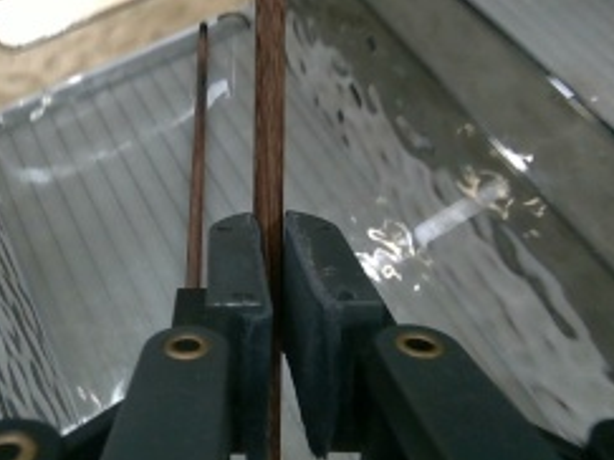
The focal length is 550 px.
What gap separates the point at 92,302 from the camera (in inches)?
8.14

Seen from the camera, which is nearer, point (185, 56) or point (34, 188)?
point (34, 188)

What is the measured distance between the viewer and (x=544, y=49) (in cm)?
28.7

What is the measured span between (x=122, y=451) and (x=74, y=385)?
0.527 feet

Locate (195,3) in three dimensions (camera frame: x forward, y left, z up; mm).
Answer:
(260, 55, 111)

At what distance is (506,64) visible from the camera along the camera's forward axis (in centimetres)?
18.9

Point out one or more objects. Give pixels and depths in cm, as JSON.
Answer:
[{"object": "chopstick", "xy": [266, 107], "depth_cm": 8.5}]

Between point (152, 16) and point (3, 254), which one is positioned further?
point (152, 16)

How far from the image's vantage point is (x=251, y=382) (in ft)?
0.248

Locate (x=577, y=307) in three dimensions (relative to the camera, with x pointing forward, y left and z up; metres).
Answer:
(0.170, -0.076, -0.022)

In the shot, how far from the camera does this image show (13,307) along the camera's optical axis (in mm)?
175

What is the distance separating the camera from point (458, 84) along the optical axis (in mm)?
212

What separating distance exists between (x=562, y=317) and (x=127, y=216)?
0.531 ft

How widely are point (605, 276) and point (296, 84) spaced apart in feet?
0.512

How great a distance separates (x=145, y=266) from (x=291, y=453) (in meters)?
0.090

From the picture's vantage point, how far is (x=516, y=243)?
18.0 centimetres

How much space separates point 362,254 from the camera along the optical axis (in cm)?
22.7

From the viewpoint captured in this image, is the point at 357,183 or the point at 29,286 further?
the point at 357,183
